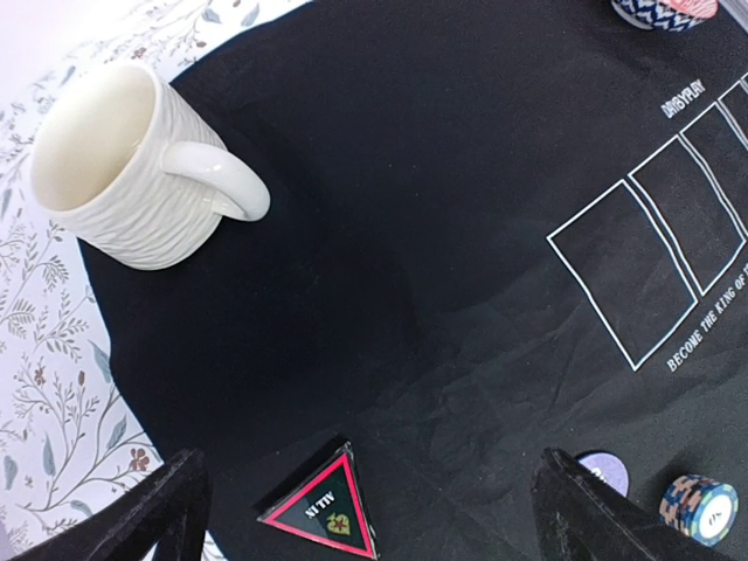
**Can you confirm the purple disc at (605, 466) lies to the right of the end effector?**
yes

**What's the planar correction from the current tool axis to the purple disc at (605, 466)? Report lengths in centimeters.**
right: 13.2 cm, then down: 8.8 cm

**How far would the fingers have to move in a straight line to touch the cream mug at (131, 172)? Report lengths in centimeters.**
15.0 cm

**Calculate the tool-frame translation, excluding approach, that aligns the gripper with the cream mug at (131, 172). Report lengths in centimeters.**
left: 10.3 cm, then up: 6.4 cm

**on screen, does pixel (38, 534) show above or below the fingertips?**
below

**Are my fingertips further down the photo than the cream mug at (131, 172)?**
yes

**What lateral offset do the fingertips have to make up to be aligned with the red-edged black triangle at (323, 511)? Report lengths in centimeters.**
left: 2.5 cm

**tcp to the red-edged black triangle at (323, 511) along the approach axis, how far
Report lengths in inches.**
1.9 in

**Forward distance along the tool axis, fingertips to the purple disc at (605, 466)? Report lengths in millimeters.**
55 mm

